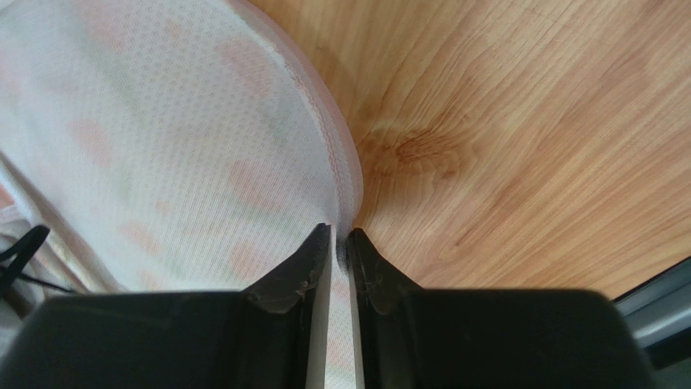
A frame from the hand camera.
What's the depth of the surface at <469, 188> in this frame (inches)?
roughly 5 in

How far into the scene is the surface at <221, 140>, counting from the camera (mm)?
roughly 145 mm

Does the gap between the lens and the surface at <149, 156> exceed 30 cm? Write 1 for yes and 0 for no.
0

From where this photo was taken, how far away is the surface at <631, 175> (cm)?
roughly 12 cm

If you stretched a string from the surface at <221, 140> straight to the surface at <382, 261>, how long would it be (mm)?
roughly 87 mm

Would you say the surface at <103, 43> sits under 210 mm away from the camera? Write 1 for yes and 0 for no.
1

